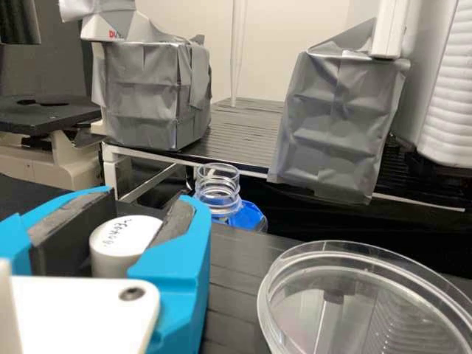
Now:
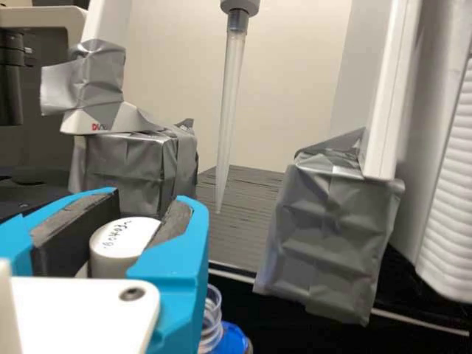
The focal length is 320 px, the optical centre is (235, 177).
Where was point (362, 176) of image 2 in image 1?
[370, 57]
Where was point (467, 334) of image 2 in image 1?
[463, 210]
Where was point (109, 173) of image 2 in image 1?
[129, 81]
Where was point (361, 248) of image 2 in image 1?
[366, 130]
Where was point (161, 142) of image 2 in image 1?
[176, 46]
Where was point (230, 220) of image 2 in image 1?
[244, 135]
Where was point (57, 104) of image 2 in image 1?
[75, 9]
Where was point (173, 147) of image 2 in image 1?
[187, 54]
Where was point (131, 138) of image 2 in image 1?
[147, 43]
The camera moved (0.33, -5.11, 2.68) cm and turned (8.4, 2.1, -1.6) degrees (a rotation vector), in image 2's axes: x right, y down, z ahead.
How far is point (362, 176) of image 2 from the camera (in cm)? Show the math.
In image 1: (370, 57)
Lens distortion: small
With the camera's turn undone = (370, 57) rotated by (-8.4, -2.1, 1.6) degrees = (354, 113)
Disparity in y = 113 - 176 = -63 px
Pixels from centre = 113 - 177 = -64 px
Depth = (focal length · move down - pixels from centre · move ahead) / disparity = (320 · (-5.11) - (-64) · 2.68) / (-63) = (-1635.2 - (-171.52)) / (-63) = -1463.68 / (-63) = 23.2 cm
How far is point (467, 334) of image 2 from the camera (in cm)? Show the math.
In image 1: (463, 210)
Lens distortion: small
With the camera's turn undone = (463, 210) rotated by (-8.4, -2.1, 1.6) degrees = (450, 263)
Disparity in y = 263 - 334 = -71 px
Pixels from centre = 263 - 177 = 86 px
Depth = (focal length · move down - pixels from centre · move ahead) / disparity = (320 · (-5.11) - 86 · 2.68) / (-71) = (-1635.2 - 230.48) / (-71) = -1865.68 / (-71) = 26.3 cm
